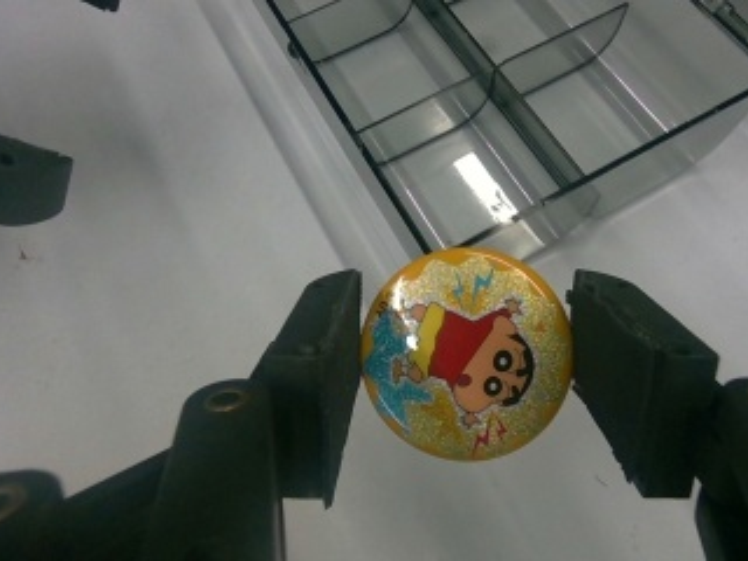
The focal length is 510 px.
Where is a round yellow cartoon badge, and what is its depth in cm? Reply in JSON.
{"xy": [466, 335], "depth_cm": 8.7}
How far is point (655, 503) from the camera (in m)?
0.146
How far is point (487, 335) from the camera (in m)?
0.087
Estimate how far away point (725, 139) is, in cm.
18.8
